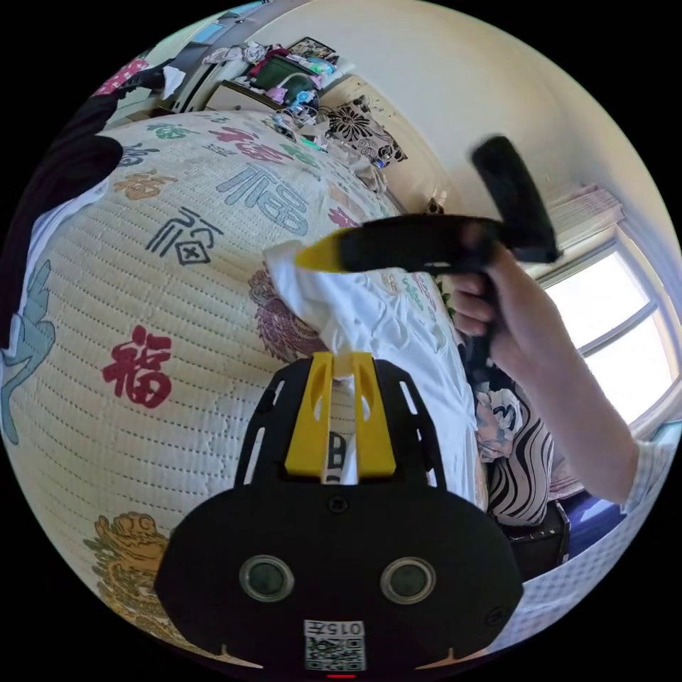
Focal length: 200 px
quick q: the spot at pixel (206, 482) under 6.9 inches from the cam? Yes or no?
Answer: Yes
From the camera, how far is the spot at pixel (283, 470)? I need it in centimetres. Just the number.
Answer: 6.1
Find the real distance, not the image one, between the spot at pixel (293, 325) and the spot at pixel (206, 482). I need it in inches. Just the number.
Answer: 5.8
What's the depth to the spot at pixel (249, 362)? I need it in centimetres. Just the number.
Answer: 14.2
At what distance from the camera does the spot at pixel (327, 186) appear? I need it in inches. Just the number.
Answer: 17.3
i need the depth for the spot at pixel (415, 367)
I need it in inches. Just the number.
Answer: 13.7
